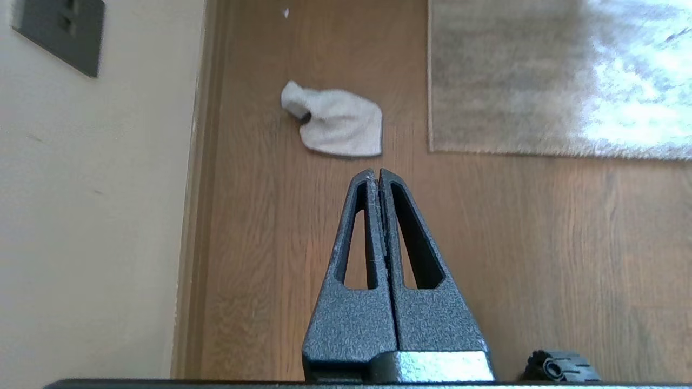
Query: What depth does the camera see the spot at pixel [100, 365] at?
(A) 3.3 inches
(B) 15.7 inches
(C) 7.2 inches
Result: (B)
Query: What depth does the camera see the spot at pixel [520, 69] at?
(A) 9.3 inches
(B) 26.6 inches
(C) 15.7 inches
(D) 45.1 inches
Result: (B)
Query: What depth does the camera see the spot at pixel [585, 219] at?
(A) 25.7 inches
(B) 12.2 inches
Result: (A)
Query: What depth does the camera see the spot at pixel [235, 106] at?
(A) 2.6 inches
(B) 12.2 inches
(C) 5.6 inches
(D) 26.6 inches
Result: (D)
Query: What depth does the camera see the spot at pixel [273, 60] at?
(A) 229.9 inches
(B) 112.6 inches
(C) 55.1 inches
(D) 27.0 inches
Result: (D)
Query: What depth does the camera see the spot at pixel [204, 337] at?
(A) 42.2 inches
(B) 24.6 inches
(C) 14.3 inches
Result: (B)
